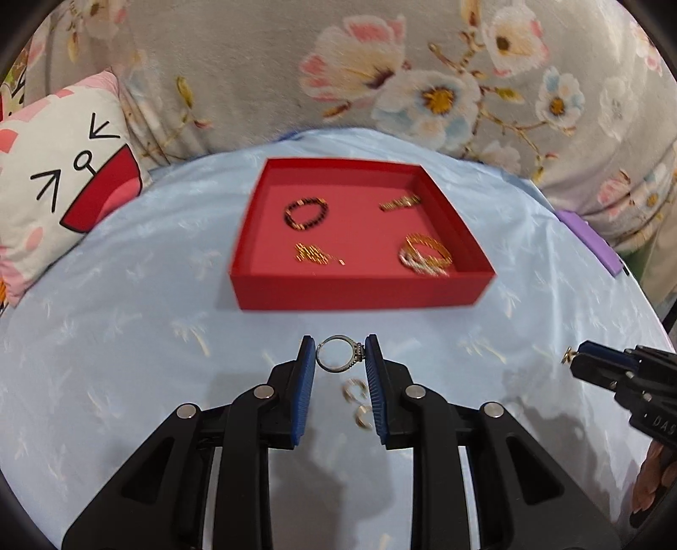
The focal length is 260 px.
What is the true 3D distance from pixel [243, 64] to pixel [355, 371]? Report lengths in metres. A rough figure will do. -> 0.49 metres
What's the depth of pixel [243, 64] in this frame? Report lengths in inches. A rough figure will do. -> Around 12 inches.
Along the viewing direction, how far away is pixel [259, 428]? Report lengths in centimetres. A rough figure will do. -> It's 6 centimetres away.
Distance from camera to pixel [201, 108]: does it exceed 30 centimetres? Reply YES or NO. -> YES
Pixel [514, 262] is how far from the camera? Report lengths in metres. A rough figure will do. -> Roughly 0.32 metres.
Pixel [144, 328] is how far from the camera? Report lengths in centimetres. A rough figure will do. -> 19 centimetres from the camera.
